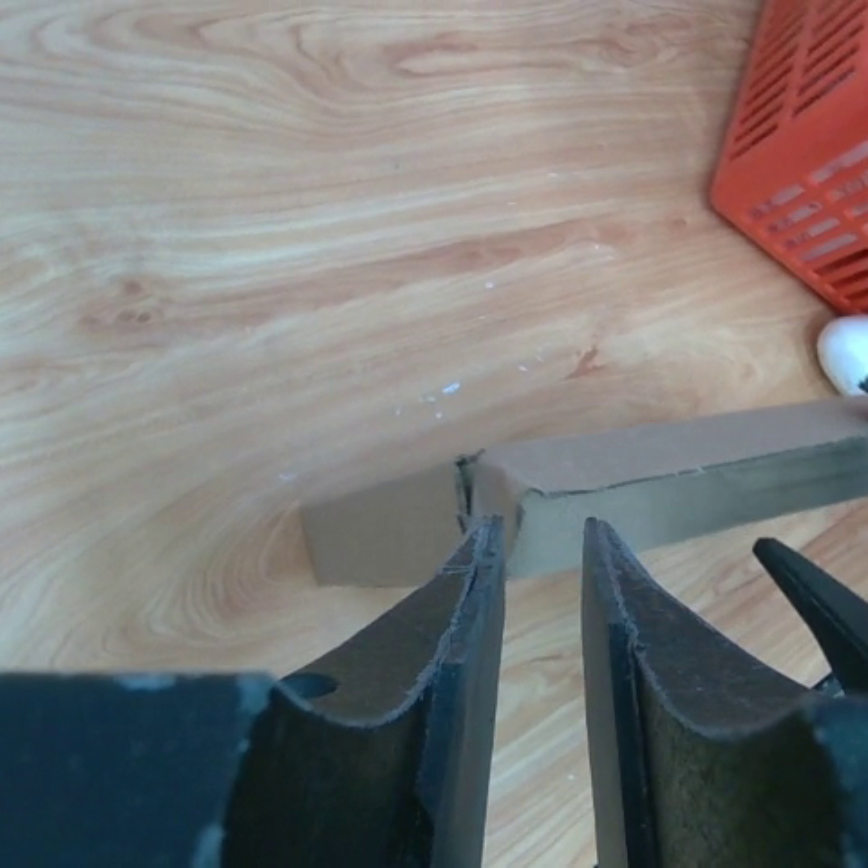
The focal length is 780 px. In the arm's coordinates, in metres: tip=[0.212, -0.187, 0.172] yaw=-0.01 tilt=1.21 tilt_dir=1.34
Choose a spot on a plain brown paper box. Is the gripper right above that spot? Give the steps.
Plain brown paper box: at (677, 480)
Spot straight below the gripper: (328, 582)
Error right in the picture ≈ 0.057 m
Error up in the picture ≈ 0.023 m
Picture right, in the arm's axes = (cos(yaw), sin(yaw)) = (cos(-0.01), sin(-0.01)) = (1.000, -0.010)
Picture up, in the arm's axes = (-sin(yaw), cos(yaw)) = (0.010, 1.000)
Move = error right × picture right + error up × picture up = 0.057 × (1.000, -0.010) + 0.023 × (0.010, 1.000) = (0.057, 0.022) m
New position = tip + move = (0.212, -0.187) + (0.057, 0.022) = (0.269, -0.165) m
Length of the move = √(0.057² + 0.022²) = 0.061 m
Lined up (within 0.02 m)? 0.061 ≥ 0.02, so no
